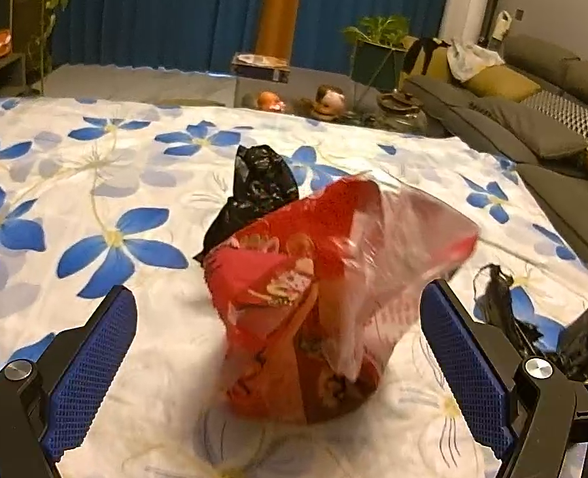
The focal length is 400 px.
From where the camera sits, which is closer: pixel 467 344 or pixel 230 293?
pixel 467 344

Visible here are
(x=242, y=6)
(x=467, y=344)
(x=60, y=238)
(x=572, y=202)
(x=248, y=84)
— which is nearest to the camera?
(x=467, y=344)

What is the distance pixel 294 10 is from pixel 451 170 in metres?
2.791

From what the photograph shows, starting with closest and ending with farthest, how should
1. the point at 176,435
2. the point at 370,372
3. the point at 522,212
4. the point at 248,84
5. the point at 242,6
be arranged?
the point at 176,435, the point at 370,372, the point at 522,212, the point at 248,84, the point at 242,6

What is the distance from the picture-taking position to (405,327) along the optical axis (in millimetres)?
213

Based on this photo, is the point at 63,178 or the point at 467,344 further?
the point at 63,178

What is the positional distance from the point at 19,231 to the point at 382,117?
861mm

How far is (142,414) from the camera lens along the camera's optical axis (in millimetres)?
180

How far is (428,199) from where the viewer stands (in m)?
0.134

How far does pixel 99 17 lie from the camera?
2.531 m

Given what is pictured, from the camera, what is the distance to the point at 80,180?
0.335 meters

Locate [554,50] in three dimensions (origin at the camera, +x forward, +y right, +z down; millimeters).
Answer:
(2011, 1760, -1175)

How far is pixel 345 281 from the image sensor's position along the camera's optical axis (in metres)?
0.127

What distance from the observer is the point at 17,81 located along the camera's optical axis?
157.3 cm

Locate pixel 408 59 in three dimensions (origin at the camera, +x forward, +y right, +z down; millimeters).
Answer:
(2476, 807, -1219)

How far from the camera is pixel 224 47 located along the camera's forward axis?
9.399ft

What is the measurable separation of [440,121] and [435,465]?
2129 mm

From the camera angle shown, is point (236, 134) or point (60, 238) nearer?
point (60, 238)

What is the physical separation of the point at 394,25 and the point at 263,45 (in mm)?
1855

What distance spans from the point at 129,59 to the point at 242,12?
1001mm

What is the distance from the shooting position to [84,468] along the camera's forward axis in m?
0.146

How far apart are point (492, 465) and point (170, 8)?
325.8 centimetres

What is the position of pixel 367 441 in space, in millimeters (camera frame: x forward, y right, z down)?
(193, 39, 110)
